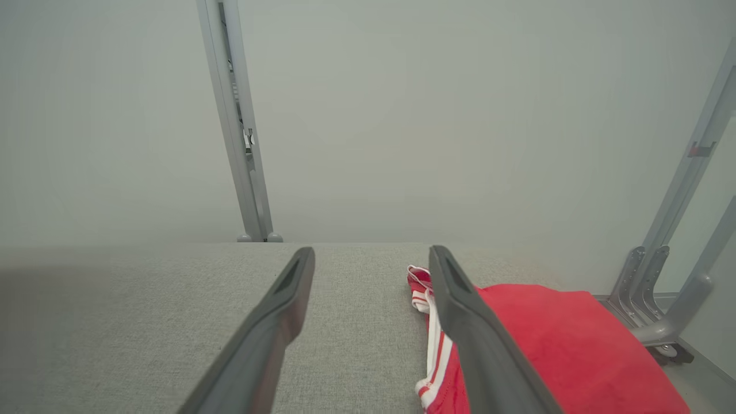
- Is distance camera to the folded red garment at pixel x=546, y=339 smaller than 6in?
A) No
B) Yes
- A
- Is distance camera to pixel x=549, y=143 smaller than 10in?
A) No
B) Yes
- A
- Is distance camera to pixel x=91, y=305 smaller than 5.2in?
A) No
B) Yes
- A
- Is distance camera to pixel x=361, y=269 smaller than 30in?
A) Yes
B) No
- A
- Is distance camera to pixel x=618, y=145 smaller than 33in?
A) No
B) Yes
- B
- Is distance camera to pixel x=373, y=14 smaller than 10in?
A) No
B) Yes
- A
